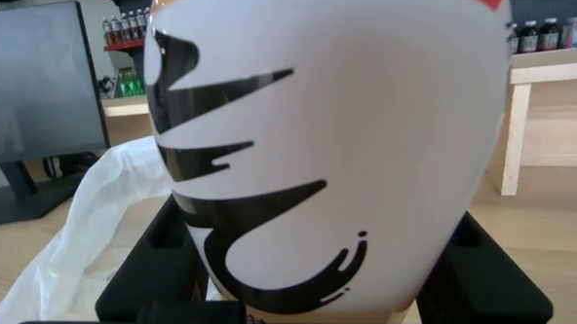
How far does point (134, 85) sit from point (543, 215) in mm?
2493

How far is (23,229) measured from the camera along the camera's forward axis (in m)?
0.60

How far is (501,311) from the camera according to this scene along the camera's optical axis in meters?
0.07

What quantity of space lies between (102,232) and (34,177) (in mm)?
495

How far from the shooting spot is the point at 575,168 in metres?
0.52

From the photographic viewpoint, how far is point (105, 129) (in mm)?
661

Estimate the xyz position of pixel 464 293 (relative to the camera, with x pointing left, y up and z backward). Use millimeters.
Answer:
(-37, -28, -69)

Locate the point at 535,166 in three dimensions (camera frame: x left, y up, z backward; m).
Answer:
(-0.406, -0.008, -0.539)

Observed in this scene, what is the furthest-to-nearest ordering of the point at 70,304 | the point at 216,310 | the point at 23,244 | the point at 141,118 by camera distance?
the point at 141,118, the point at 23,244, the point at 70,304, the point at 216,310

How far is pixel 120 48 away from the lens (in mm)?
2335

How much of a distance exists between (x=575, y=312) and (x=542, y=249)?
0.312 ft

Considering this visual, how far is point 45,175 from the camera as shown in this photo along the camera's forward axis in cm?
82.4

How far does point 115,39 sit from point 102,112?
2042mm

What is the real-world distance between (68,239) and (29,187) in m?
0.46

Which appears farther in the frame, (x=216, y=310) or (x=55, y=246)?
(x=55, y=246)

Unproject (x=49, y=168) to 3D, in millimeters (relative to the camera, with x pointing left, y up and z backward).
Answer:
(622, -18, -822)

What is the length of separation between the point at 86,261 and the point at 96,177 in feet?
0.41

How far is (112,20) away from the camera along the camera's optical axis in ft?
7.41

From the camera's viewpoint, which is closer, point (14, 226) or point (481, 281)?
point (481, 281)

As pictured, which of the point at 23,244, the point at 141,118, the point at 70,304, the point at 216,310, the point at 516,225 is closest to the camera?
the point at 216,310

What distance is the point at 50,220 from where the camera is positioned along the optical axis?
0.62 metres

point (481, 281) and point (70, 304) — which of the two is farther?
point (70, 304)

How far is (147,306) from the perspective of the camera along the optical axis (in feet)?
0.21
